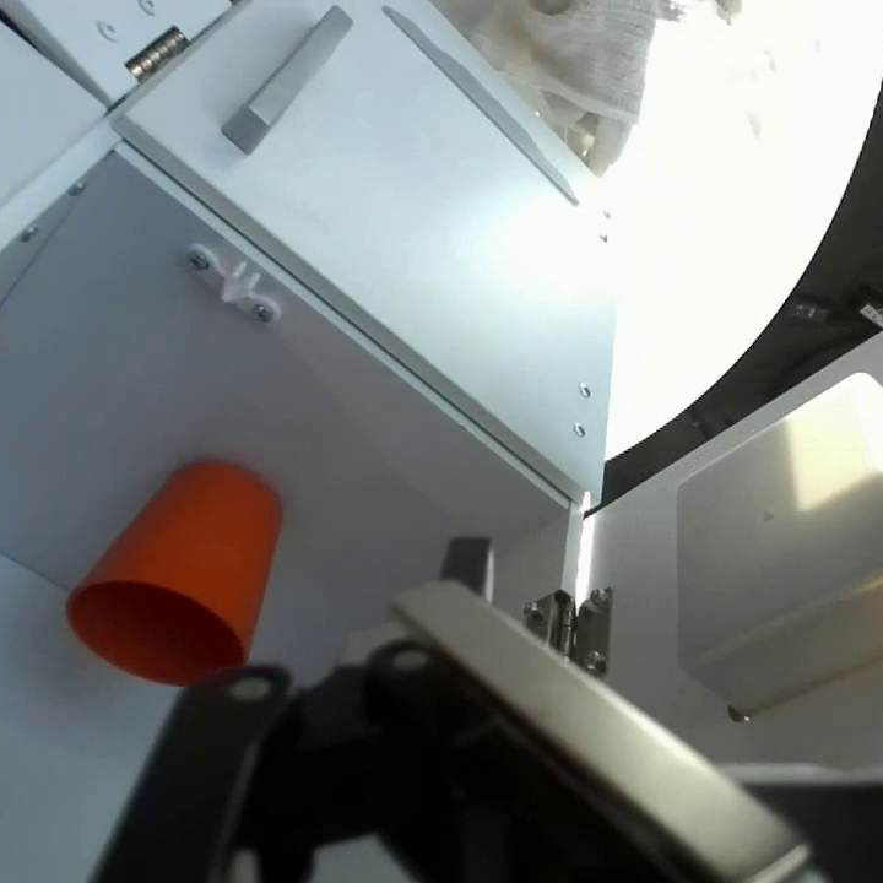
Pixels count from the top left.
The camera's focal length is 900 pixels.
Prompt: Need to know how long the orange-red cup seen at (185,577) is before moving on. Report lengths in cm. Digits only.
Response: 10.2

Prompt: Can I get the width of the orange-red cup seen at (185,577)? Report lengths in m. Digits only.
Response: 0.072

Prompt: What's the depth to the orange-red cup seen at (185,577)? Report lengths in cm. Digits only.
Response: 37.1

